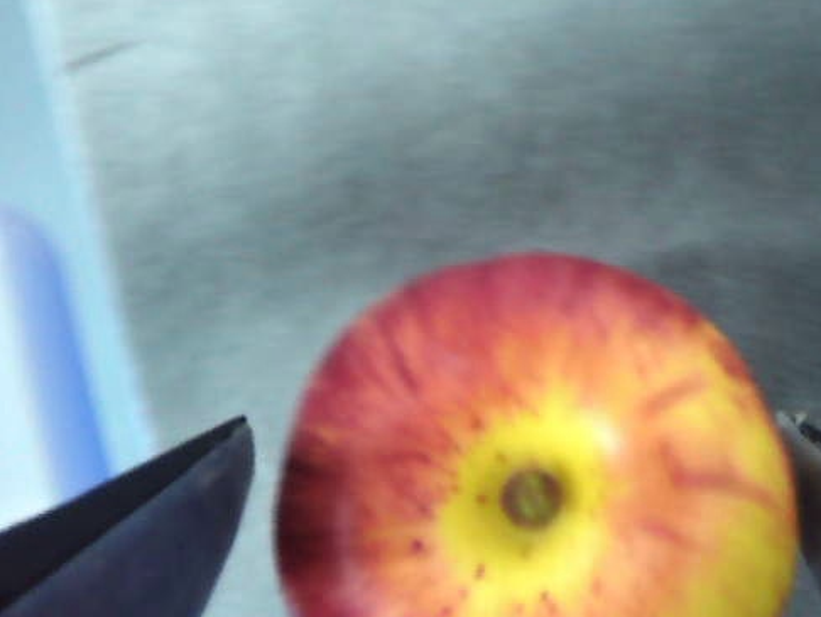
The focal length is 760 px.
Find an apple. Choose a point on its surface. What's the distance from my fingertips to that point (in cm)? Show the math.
Where the fingertips would meet: at (524, 436), depth: about 13.4 cm
Apple: at (536, 448), depth: about 9.6 cm
Ahead = object depth - fingertip depth = 9.6 - 13.4 = -3.8 cm
Right of the fingertips: about 0.1 cm
Down from the fingertips: about -0.6 cm
Straight-line distance = sqrt(ahead^2 + right^2 + down^2) = sqrt((-3.8)^2 + 0.1^2 + (-0.6)^2) = 3.8 cm
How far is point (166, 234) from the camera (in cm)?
17.0
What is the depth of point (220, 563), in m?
0.115
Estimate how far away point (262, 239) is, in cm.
16.6
